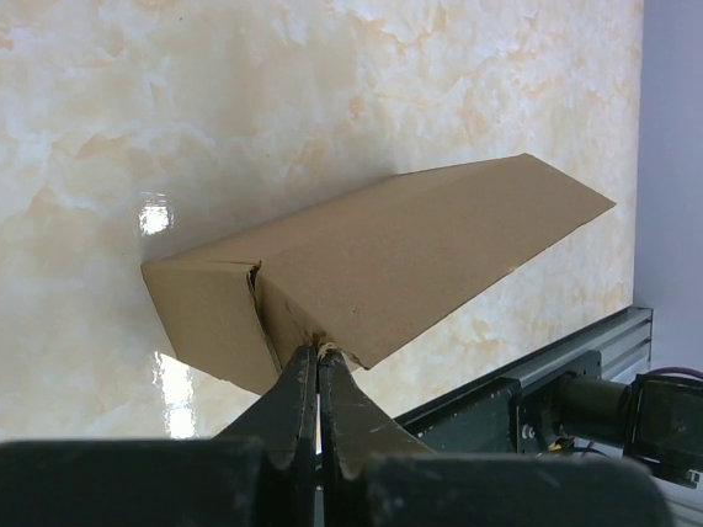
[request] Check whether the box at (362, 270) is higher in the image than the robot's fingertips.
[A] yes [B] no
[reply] [A]
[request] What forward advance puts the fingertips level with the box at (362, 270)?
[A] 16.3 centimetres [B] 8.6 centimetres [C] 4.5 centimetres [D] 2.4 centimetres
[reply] [D]
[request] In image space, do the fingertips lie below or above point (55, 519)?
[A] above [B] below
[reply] [A]
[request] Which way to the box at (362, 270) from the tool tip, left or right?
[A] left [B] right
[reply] [B]
